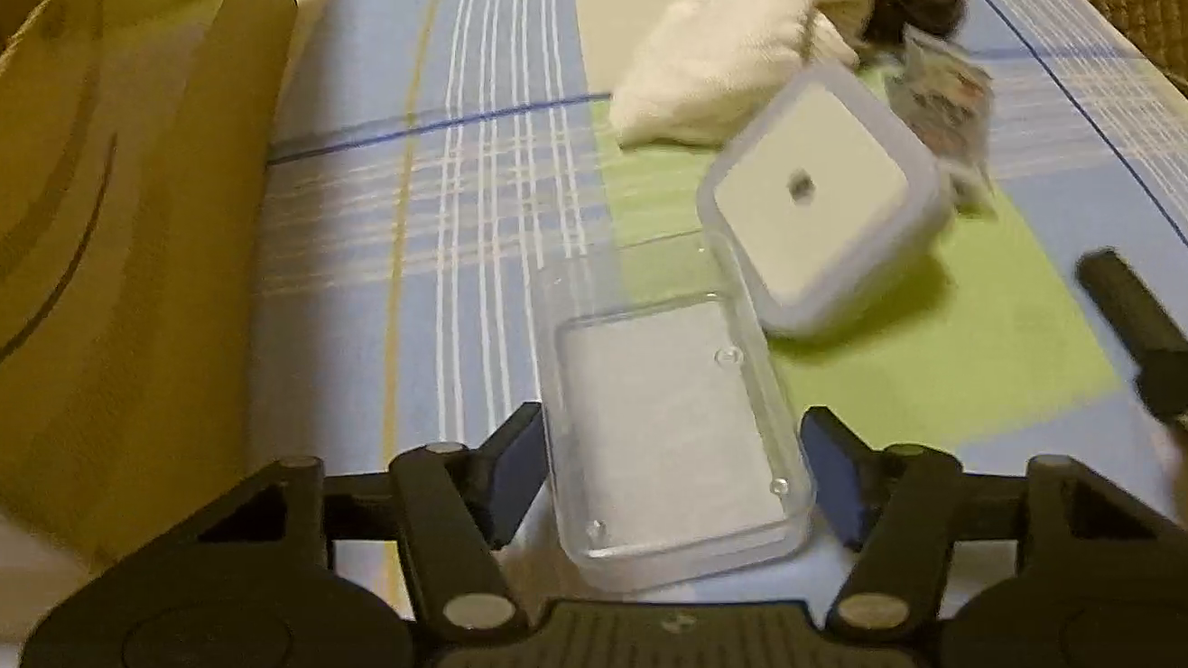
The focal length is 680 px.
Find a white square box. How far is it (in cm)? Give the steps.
Pixel: (822, 202)
Edges: (745, 271), (905, 124)
Span in the image = √((905 - 745)² + (271 - 124)²) = 217 px
True span ≈ 6.0 cm
Distance from the camera = focal length × true span / span in the image = 680 × 6.0 / 217 = 18.8 cm
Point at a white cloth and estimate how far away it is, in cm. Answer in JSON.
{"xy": [741, 53], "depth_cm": 22.0}
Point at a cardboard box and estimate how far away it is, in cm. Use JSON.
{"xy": [127, 189], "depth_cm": 12.9}
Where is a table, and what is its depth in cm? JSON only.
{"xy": [479, 189], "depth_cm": 23.8}
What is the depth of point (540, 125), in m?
0.258
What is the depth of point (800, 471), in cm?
16.8
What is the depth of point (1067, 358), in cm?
18.9
